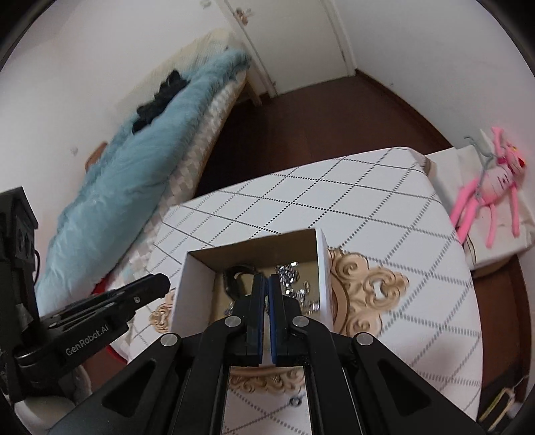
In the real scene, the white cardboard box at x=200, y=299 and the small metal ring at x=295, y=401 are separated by 7in, point to point.
